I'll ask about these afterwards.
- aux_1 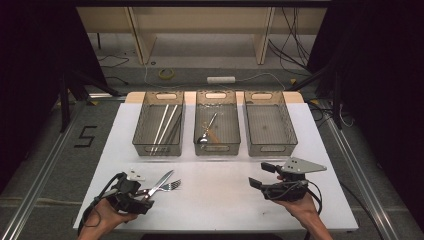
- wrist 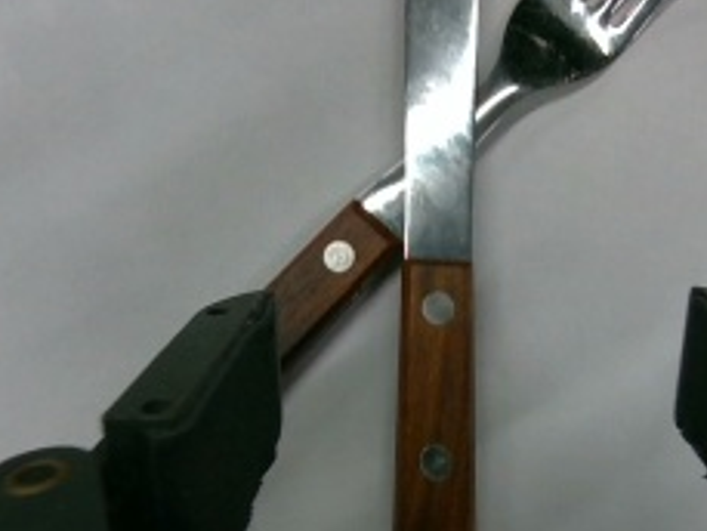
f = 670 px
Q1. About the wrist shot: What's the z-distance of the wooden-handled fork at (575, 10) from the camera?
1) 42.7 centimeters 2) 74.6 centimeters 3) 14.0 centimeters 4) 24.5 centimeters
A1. 3) 14.0 centimeters

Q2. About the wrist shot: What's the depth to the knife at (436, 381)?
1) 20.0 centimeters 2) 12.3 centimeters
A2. 2) 12.3 centimeters

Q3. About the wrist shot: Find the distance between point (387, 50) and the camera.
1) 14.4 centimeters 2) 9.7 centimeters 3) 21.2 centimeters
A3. 1) 14.4 centimeters

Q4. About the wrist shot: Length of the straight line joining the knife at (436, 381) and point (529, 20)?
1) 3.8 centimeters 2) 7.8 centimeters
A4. 2) 7.8 centimeters

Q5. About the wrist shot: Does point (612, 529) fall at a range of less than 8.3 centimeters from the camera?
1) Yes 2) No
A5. 2) No

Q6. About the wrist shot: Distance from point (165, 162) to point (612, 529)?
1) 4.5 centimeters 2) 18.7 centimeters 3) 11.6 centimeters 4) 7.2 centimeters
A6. 3) 11.6 centimeters

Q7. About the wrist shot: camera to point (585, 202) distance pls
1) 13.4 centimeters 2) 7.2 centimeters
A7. 1) 13.4 centimeters

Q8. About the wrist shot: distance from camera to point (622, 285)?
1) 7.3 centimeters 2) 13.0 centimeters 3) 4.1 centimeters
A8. 2) 13.0 centimeters

